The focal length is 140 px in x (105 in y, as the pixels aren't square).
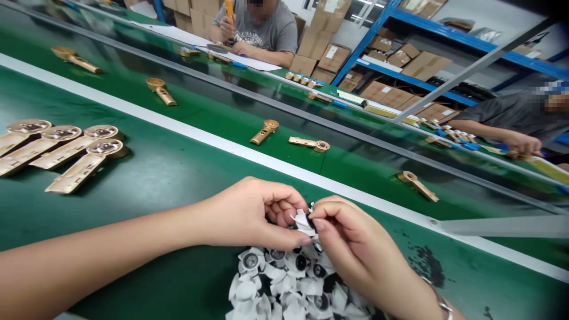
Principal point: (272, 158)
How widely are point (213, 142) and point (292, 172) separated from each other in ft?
0.640

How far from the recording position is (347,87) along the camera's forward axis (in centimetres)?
200.6

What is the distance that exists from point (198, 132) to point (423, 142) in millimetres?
1059

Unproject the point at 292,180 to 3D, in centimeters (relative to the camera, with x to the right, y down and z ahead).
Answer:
(4.4, 6.3, 29.8)

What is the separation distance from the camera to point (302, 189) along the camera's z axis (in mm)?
290

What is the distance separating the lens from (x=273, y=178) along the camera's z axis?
29.2 centimetres

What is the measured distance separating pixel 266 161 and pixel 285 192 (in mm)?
167

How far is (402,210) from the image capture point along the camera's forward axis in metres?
0.319

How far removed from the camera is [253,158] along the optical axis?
31.1cm

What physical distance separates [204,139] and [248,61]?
0.875 meters

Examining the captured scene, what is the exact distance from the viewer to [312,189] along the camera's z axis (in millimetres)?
294

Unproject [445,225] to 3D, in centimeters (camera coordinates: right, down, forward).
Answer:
(41.1, 21.2, 32.5)

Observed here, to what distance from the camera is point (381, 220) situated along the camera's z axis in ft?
0.957

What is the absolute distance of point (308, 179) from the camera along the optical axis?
30.9 centimetres

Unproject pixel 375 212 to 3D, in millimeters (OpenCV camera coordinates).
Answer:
(223, 153, 298)

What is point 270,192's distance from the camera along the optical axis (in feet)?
0.471
